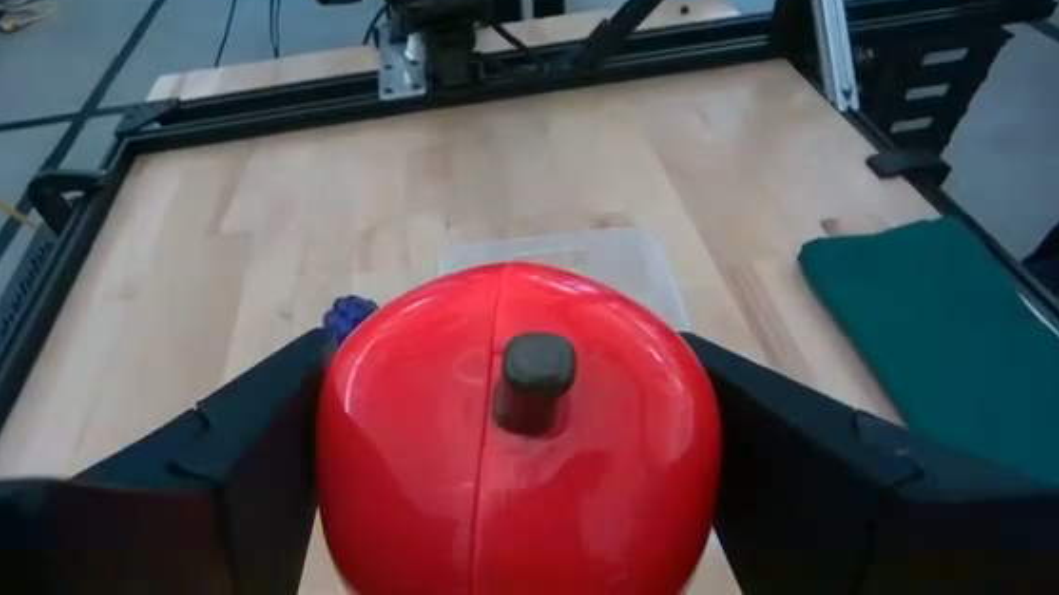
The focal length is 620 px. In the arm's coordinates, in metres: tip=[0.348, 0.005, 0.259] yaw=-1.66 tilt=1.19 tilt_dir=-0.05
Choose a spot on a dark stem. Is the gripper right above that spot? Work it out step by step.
Dark stem: pixel (535, 381)
Spot straight below the gripper: below the image
Gap right in the image ~ 0.003 m
Gap up in the image ~ -0.031 m (as if seen from straight overhead; perspective puts the point's pixel above the landing spot)
Image right, in the arm's axes = (cos(yaw), sin(yaw)) = (cos(-1.66), sin(-1.66)) = (-0.089, -0.996)
Image up, in the arm's axes = (-sin(yaw), cos(yaw)) = (0.996, -0.089)
Move = gap right * image right + gap up * image up = 0.003 * (-0.089, -0.996) + (-0.031) * (0.996, -0.089) = (-0.031, 0.000) m
New position = tip + move = (0.348, 0.005) + (-0.031, 0.000) = (0.317, 0.005) m
Distance to move = sqrt((-0.031)**2 + 0.000**2) = 0.031 m
Lined up (within 0.02 m)? 0.031 >= 0.02, so no
